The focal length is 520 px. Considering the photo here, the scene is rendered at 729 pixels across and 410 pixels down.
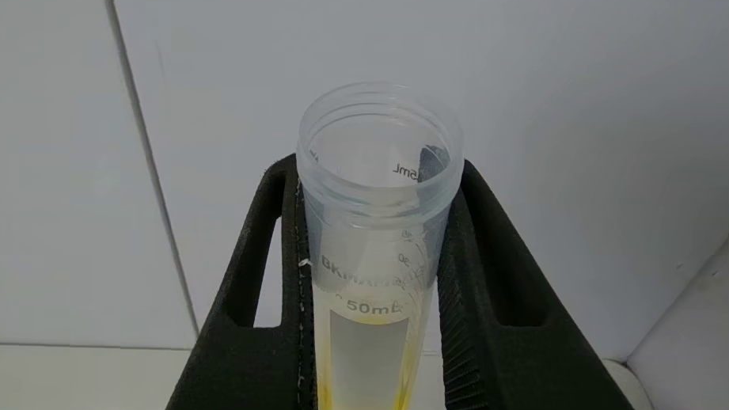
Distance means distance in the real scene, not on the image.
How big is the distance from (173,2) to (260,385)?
8.96 inches

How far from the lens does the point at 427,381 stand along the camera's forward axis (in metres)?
0.46

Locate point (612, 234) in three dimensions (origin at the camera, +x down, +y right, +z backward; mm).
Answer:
(21, 174, -378)

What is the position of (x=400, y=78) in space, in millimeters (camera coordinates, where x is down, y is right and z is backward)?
(-69, 19, -282)

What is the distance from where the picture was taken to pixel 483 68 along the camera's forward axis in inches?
11.01

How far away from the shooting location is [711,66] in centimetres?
28.7

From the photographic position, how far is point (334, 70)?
0.28 m

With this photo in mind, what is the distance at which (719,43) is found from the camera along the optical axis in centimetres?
27.7

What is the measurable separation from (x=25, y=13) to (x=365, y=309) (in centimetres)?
24.5

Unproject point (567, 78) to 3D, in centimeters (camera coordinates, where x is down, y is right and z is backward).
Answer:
(-6.9, 11.0, -28.6)

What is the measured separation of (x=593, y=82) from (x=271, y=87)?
0.18 m

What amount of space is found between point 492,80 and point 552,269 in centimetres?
18.2

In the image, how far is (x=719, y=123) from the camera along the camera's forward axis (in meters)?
0.31

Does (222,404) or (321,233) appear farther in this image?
(321,233)

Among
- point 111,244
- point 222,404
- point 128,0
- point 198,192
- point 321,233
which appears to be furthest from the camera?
point 111,244

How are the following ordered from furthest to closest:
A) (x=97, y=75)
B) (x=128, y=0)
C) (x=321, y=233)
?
(x=97, y=75) > (x=128, y=0) > (x=321, y=233)

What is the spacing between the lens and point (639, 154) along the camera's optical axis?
327mm

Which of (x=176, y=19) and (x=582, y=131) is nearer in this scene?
(x=176, y=19)

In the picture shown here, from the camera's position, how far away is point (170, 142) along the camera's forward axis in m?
0.30

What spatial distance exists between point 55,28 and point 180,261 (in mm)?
191

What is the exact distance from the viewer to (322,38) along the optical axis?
10.34 inches

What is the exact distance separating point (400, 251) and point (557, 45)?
21.3 centimetres
